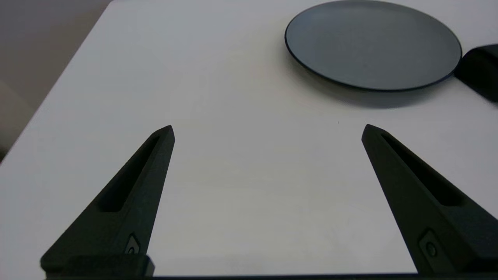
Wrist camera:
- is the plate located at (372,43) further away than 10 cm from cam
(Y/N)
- Y
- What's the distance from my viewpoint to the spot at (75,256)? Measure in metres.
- About 0.060 m from the camera.
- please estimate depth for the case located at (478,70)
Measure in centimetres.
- Around 28.7 cm.
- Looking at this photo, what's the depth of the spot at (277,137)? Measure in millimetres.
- The depth is 269 mm.
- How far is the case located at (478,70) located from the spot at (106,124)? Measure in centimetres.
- Looks like 43.9 cm.
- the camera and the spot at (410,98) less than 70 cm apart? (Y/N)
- Y
